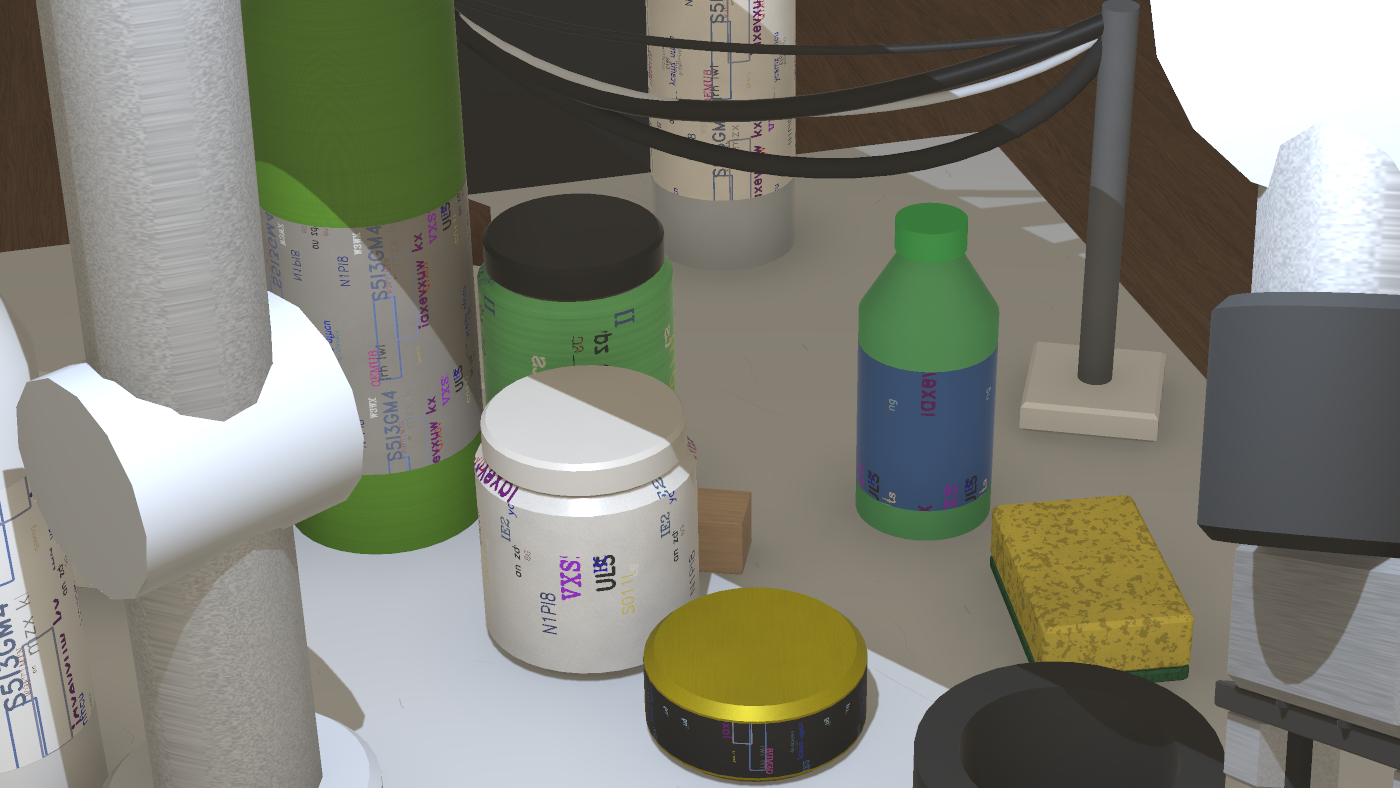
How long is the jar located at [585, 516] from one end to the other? 4.9 in, roughly.
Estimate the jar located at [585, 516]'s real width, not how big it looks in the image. About 3.3 in.
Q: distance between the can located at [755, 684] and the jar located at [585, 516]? I'd say 3.6 in.
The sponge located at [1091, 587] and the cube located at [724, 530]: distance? Somewhere around 6.1 in.
